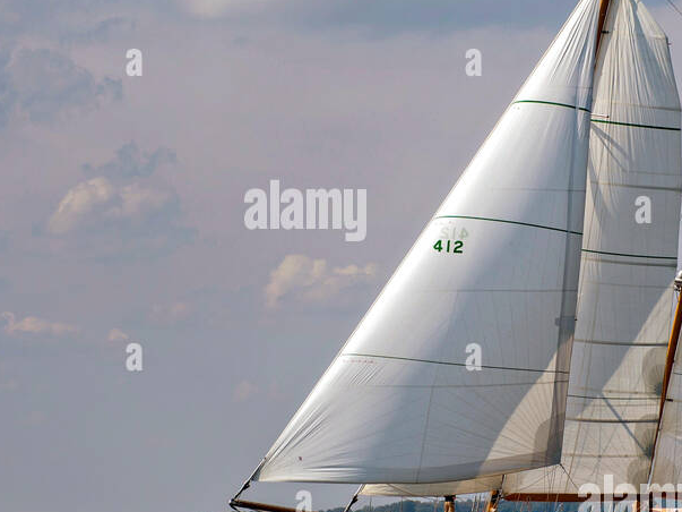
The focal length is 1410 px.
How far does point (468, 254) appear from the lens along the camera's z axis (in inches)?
2028

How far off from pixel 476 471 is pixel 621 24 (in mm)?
18579

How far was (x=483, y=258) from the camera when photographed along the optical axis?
51555mm

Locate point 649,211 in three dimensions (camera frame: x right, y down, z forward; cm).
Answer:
(1226, -177, 5622)

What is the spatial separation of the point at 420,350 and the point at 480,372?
8.20 ft

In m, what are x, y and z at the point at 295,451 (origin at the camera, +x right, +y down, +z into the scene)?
(-1.61, 6.93, 49.84)

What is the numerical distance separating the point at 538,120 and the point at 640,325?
9.83 meters

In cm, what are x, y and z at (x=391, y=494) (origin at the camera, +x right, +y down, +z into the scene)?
(184, 862, 5089)

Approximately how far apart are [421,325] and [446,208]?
4.72m

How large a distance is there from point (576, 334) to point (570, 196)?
6368 millimetres

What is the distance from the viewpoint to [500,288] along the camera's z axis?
169 feet

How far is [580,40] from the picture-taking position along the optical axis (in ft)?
178

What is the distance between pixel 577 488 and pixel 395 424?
10.2 m

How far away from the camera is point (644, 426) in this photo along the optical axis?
57.4 metres

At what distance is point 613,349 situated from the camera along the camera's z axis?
5652 centimetres

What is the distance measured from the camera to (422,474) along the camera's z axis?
5055cm

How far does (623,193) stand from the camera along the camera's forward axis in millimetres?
56162

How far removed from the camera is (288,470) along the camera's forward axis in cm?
4986
